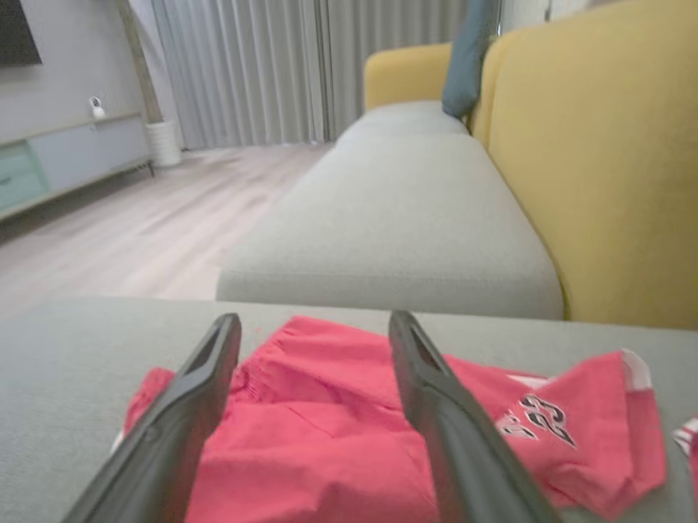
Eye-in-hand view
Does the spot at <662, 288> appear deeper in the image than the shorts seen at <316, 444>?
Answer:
Yes.
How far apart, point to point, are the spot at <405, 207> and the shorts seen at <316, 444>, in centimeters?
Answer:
58.0 cm.
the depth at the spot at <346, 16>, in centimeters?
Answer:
326.9 cm.
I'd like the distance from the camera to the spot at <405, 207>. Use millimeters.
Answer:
717 mm.
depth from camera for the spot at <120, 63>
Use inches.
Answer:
117.4 in.
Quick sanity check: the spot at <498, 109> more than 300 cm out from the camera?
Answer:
No.
